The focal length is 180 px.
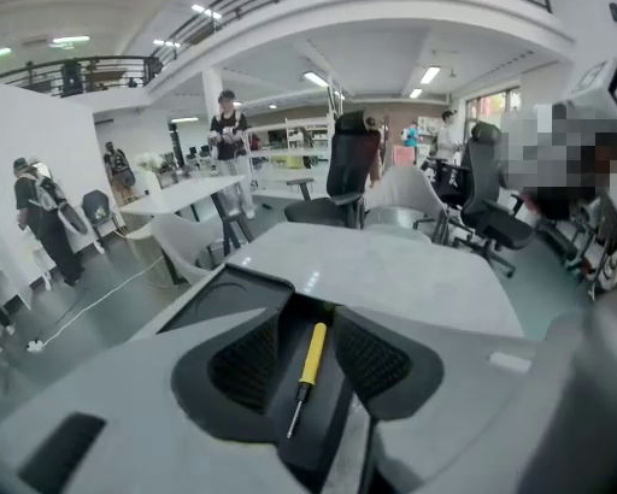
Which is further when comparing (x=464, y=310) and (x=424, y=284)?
(x=424, y=284)

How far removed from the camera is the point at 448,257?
40.1 centimetres

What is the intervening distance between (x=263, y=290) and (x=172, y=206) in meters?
0.847

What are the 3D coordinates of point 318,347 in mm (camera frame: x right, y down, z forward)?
(15, 149, 256)

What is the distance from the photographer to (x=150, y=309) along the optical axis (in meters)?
1.205

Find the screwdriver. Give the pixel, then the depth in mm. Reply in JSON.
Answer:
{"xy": [309, 356], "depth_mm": 247}

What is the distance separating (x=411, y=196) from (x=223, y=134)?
1.885 m

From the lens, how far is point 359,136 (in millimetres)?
1125

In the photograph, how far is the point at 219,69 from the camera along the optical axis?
82.40 inches

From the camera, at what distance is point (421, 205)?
1.015 meters

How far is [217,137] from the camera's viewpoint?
1.589m

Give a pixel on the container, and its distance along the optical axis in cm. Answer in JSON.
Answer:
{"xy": [228, 293], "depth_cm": 27.8}

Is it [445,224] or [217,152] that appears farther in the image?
[217,152]

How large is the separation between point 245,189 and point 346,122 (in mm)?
1543

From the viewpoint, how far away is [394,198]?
43.79 inches

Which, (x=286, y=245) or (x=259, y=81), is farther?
(x=259, y=81)

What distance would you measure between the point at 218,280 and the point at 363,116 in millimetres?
1280

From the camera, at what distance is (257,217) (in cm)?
249.3

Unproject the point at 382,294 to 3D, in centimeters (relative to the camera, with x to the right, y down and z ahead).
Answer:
(14.5, 9.6, 34.4)
